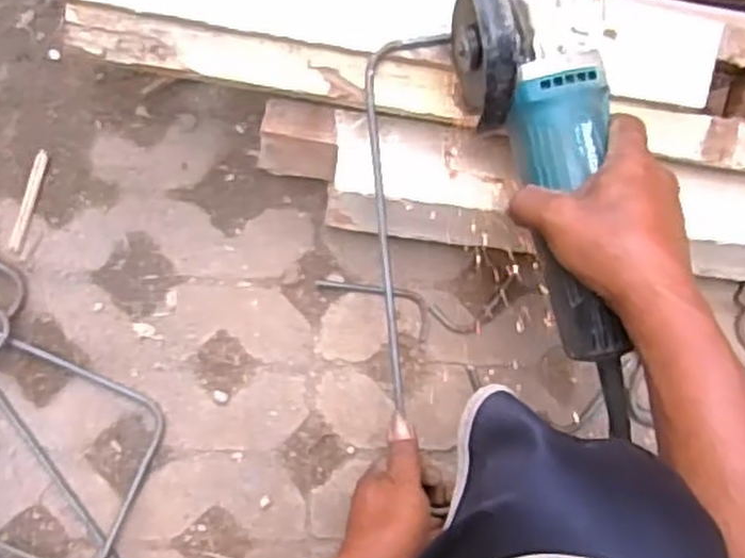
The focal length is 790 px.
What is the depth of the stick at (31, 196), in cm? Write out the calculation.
Edge pixels: (45, 150), (12, 254)
True span ≈ 9.3 cm
Span in the image = √((45 - 12)² + (254 - 150)²) = 109 px
Distance = focal length × true span / span in the image = 790 × 9.3 / 109 = 67.4 cm
